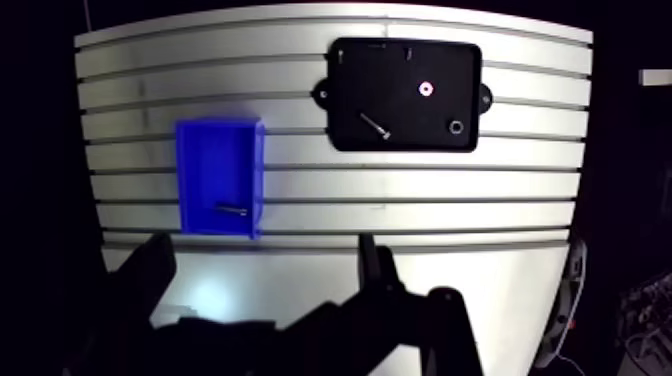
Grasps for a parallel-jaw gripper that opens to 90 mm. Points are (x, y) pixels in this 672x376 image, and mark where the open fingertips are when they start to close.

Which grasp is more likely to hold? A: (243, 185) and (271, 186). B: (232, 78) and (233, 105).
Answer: A

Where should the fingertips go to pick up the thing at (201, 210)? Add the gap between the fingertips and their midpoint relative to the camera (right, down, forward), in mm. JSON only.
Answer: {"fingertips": [[174, 175], [205, 176]], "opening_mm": 45, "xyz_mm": [-190, -30, 485]}

